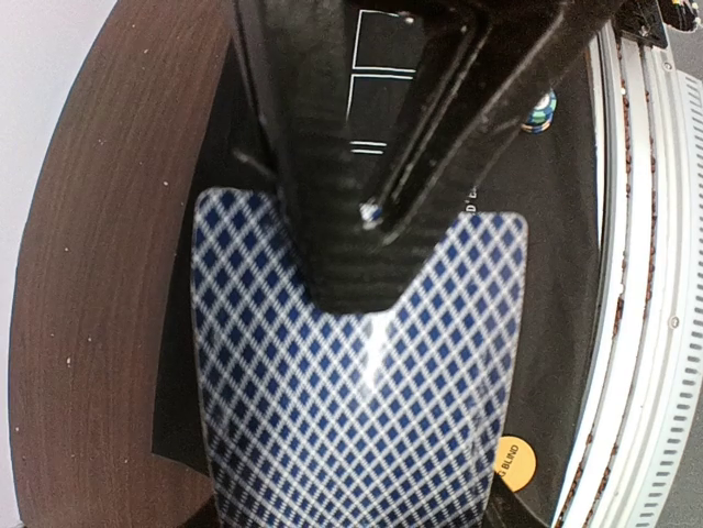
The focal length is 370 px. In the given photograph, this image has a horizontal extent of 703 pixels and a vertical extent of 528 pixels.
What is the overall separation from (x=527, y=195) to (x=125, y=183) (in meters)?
0.414

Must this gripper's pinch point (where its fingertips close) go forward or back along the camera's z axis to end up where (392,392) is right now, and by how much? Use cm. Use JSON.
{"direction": "back", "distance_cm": 3.2}

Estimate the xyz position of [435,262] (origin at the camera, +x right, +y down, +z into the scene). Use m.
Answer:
(0.013, -0.002, 0.063)

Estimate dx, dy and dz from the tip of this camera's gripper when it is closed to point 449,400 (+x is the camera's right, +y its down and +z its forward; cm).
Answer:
(1.5, -3.0, -3.1)

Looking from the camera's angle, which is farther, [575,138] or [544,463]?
[575,138]

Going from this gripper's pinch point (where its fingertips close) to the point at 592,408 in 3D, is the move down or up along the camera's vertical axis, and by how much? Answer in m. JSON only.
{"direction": "down", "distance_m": 0.060}

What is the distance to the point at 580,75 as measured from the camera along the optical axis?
0.910 feet

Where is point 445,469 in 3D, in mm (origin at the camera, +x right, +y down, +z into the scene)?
(16, 36, 62)

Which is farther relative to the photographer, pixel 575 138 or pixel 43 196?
pixel 43 196

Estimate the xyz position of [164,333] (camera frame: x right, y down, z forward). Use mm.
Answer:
(-189, 56, 316)

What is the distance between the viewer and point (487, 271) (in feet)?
0.205

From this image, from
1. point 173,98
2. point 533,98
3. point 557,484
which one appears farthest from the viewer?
point 173,98

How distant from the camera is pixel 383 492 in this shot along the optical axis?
0.060 metres

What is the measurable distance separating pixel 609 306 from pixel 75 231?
0.578 m

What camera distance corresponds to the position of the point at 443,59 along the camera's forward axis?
0.063 m

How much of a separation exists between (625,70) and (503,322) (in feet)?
1.297

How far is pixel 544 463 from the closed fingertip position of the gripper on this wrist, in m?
0.232

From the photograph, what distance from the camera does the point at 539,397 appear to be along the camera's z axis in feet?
0.845

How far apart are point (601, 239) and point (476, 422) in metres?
0.285

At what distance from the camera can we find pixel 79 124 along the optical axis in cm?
38.5

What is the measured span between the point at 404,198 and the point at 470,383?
3.4 cm

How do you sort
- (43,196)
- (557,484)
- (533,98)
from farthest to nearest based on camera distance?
(43,196)
(557,484)
(533,98)

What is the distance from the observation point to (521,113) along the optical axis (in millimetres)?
51

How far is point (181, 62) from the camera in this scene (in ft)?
1.185

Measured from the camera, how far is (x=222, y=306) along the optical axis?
55mm

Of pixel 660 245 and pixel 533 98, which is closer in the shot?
pixel 533 98

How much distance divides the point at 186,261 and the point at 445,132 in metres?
0.323
